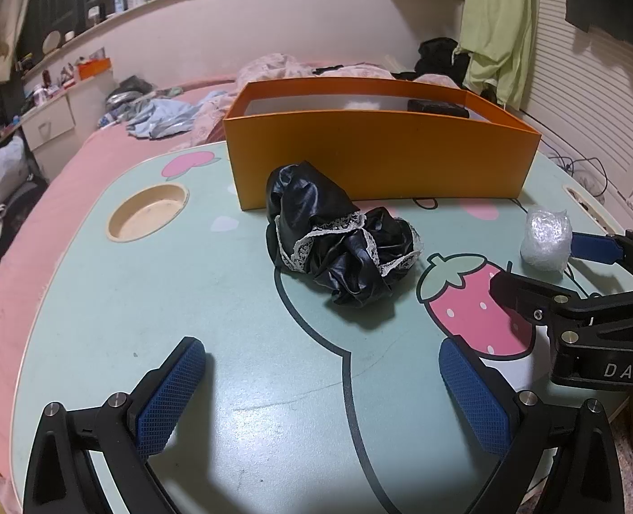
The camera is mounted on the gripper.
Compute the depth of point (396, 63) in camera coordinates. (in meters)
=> 1.060 metres
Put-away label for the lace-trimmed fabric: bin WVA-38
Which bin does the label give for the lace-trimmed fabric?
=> The label gives bin WVA-38.
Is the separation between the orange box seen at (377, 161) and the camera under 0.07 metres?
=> nope
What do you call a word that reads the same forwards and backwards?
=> It is called a palindrome.
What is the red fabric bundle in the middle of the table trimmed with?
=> The bundle is black, with whitish lace trim.
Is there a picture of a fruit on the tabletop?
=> Yes, a strawberry.
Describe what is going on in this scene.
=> A gripper with blue pads is held over a pale green table with a strawberry drawing on it. A bundle of shiny black fabric with lace trim sits in front of an orange box, and part of another gripper holding a clear, crinkled item is at the right. Behind the table are a pink bed with clothes on it and a cluttered dresser.
